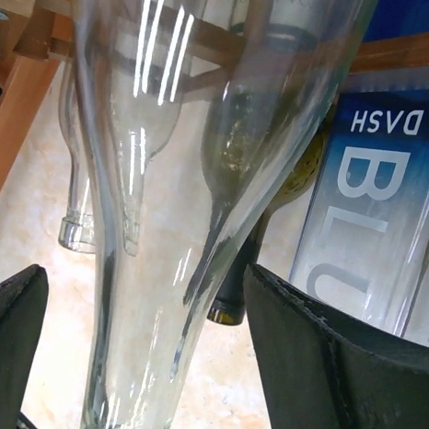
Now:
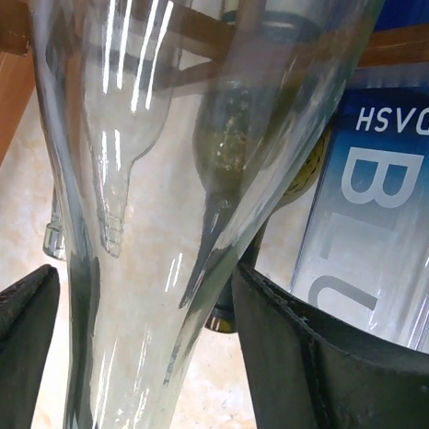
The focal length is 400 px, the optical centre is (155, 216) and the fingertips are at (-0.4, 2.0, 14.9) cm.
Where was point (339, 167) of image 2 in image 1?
[335, 165]
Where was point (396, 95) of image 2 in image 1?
[385, 99]
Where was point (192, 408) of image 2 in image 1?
[194, 403]
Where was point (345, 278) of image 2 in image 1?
[341, 265]
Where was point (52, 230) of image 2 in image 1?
[67, 223]
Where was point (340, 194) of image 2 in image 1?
[336, 190]
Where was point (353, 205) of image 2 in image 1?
[347, 199]
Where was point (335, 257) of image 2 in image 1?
[331, 246]
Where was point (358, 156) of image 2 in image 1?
[353, 154]
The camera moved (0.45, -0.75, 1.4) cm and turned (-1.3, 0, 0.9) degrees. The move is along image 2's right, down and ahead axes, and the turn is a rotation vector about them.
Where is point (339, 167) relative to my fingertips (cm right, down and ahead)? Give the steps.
Same point in image 1: (335, 165)
Lens distortion: small
Without the rotation = (335, 165) rotated by (1.3, 0, -0.9) degrees = (335, 153)
Disparity in y = 153 - 167 = -14 px
Pixels from centre = 153 - 216 = -63 px
Depth = (focal length * move down - pixels from centre * move ahead) / disparity = (400 * (-0.75) - (-63) * 1.4) / (-14) = (-300 - (-88.2)) / (-14) = -211.8 / (-14) = 15.1 cm
Right of the camera = (x - centre x) * depth / focal length = (339 - 155) * 15.1 / 400 = 6.9 cm
Down from the camera = (y - centre y) * depth / focal length = (167 - 216) * 15.1 / 400 = -1.8 cm
From the fingertips = (right, down, depth) - fingertips = (6.9, -1.8, 15.1) - (-0.4, 2.0, 14.9) = (7.3, -3.8, 0.2) cm
Between the fingers? no
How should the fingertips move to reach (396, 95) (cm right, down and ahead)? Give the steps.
Same point in image 1: (385, 99)
Lens distortion: small
Without the rotation = (385, 99) rotated by (1.3, 0, -0.9) degrees = (385, 85)
Disparity in x = 385 - 396 = -11 px
Pixels from centre = 385 - 155 = 230 px
Depth = (focal length * move right - pixels from centre * move ahead) / disparity = (400 * 0.45 - 230 * 1.4) / (-11) = (180 - 322) / (-11) = -142 / (-11) = 12.9 cm
Right of the camera ~ 7.9 cm
Down from the camera ~ -4.0 cm
From the fingertips = (right, down, depth) - fingertips = (7.9, -4.0, 12.9) - (-0.4, 2.0, 14.9) = (8.3, -6.0, -2.0) cm
Between the fingers? no
